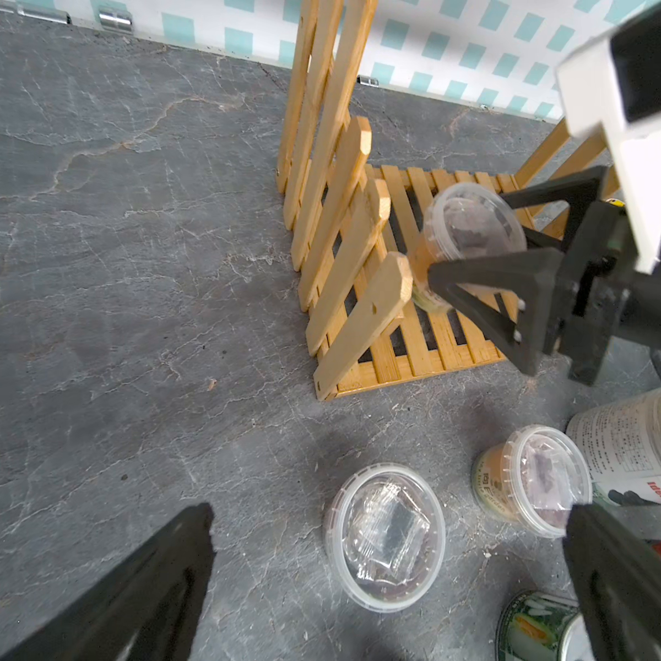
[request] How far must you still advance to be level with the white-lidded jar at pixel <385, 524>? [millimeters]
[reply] About 76 millimeters, forward only.
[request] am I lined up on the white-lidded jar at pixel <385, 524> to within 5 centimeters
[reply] No.
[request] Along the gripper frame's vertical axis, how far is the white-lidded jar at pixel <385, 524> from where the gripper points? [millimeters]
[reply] Move 103 millimeters down.
